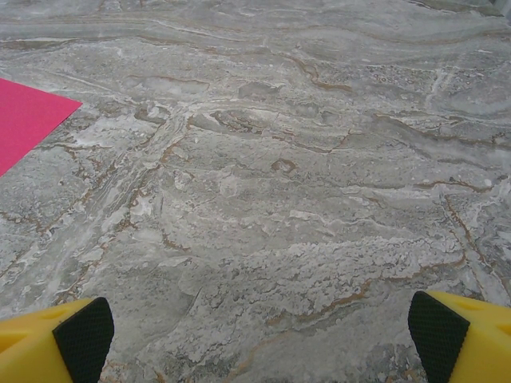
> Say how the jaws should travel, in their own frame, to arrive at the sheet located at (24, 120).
Left 167 millimeters; up 24 millimeters; forward 153 millimeters.
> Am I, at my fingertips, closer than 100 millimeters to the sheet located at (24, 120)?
No.
